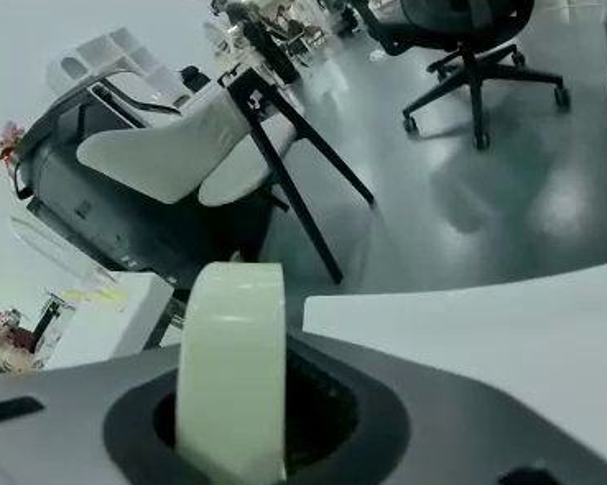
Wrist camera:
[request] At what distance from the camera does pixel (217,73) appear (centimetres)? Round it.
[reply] Around 273 cm
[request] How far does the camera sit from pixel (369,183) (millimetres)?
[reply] Around 1011 mm
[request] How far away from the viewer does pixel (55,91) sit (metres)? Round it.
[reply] Around 1.27 m
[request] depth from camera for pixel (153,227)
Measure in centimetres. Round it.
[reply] Around 79 cm
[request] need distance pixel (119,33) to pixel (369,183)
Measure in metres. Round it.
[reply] Around 2.85 m
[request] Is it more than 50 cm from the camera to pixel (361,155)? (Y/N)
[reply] Y
